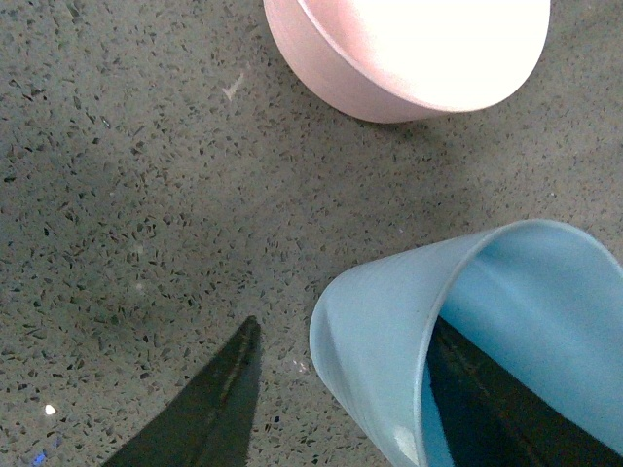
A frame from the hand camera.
- pink bowl pixel: <409, 58>
